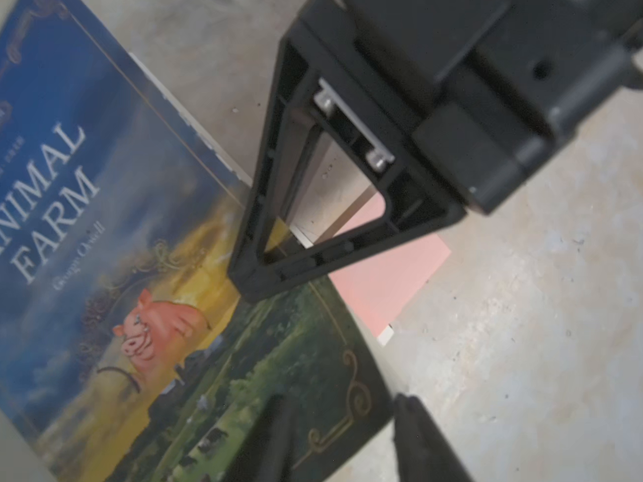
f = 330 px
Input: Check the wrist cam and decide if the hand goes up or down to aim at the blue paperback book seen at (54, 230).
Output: up
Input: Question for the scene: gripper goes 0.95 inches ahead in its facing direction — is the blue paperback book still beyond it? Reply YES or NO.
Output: YES
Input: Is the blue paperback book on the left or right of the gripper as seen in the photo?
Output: left
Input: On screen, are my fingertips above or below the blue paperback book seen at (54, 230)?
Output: below
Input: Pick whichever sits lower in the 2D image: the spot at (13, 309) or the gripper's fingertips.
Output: the gripper's fingertips
